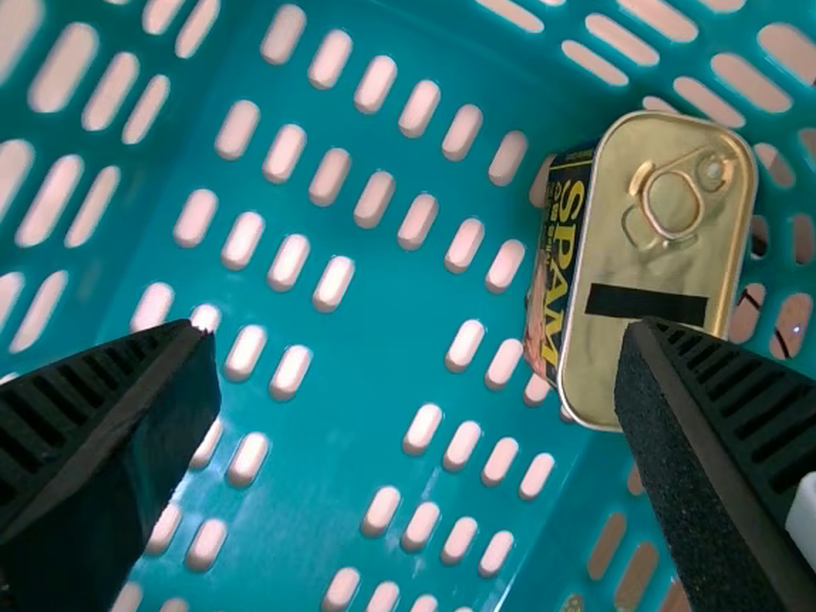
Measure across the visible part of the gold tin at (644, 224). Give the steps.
Real size ≈ 10.2 cm
Endpoints: (603, 429), (667, 113)
Size in pixels = √((667 - 603)² + (429 - 113)²) = 322 px
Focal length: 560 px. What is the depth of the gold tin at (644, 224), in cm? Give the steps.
Distance from the camera = focal length · real size / size in pixels = 560 · 10.2 / 322 = 17.7 cm
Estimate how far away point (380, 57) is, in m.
0.200
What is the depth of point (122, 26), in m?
0.136
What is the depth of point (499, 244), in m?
0.216
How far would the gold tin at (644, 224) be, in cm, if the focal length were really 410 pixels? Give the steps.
Distance from the camera = focal length · real size / size in pixels = 410 · 10.2 / 322 = 13.0 cm
